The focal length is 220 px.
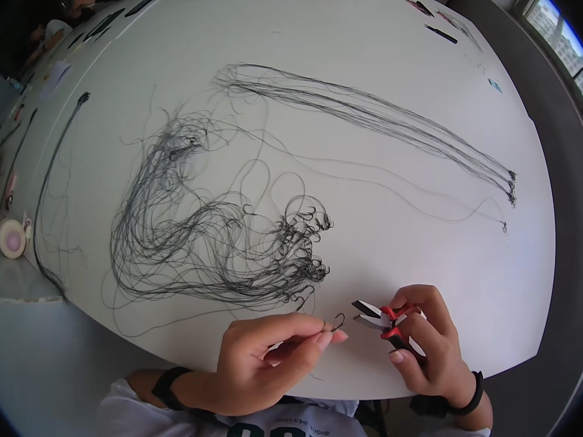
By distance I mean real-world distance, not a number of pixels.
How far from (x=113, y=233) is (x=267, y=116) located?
243 millimetres

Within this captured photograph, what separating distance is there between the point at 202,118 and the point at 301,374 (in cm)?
28.4

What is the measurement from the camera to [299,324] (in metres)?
0.133

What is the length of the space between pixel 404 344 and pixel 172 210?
26.3 cm

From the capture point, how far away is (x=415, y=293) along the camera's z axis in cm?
16.2

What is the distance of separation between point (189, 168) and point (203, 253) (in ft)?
0.320

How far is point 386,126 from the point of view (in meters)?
0.247

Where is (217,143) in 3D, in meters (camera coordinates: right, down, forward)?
(-0.084, -0.086, 0.238)

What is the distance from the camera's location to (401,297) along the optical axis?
16.8cm

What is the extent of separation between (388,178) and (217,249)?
7.84 inches

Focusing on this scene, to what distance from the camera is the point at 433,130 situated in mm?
251

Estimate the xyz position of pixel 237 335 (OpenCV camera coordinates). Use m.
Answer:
(-0.034, 0.073, 0.124)

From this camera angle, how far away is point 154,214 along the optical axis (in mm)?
224

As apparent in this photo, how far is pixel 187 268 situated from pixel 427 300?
232 mm

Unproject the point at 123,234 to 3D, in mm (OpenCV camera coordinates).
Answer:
(-206, 19, 218)

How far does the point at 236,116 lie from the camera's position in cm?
24.7

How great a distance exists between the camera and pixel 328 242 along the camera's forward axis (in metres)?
0.221

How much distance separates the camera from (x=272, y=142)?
0.241 metres
